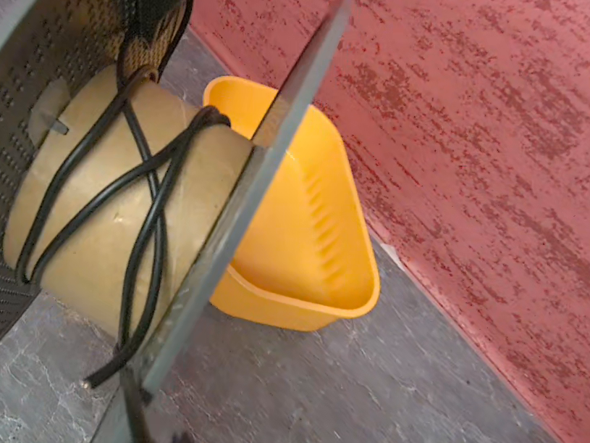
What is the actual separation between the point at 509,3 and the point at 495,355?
0.343 metres

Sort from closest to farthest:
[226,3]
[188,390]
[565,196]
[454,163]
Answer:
1. [188,390]
2. [565,196]
3. [454,163]
4. [226,3]

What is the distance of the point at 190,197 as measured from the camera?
6.18 inches

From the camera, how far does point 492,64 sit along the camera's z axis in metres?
0.511

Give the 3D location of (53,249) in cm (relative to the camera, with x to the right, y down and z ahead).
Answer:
(-8.0, 0.9, 15.0)

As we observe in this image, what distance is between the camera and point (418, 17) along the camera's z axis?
526 mm

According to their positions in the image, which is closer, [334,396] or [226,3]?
[334,396]

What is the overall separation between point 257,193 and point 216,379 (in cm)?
31.5

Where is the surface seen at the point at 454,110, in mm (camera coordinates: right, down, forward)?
(148, -105, 546)

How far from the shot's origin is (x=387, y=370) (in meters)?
0.516

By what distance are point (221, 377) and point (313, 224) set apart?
20.2 centimetres

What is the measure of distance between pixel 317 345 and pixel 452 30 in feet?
1.004

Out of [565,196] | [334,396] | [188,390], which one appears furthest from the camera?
[565,196]

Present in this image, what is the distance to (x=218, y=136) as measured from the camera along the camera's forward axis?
0.561ft

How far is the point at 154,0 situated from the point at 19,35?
0.050 meters

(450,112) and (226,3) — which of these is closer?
(450,112)

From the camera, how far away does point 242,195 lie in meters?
0.126

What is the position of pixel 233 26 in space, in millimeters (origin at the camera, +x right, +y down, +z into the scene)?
(-83, -243, 642)

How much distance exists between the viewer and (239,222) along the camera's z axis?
11.9 centimetres

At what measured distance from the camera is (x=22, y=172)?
0.464 ft

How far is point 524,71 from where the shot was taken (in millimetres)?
502

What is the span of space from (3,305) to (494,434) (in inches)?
19.56

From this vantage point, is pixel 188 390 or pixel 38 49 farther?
pixel 188 390
